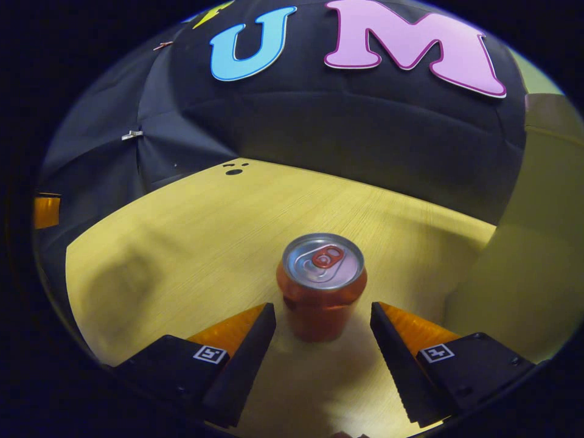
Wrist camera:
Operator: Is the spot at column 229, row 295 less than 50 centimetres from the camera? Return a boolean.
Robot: True
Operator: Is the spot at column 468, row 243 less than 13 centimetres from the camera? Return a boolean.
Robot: False
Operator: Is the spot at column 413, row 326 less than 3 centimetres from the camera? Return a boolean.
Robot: False
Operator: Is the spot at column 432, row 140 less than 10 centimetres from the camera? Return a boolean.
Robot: False
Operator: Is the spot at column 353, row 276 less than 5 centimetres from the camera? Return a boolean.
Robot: False
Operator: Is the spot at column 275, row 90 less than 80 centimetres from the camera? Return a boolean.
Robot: True
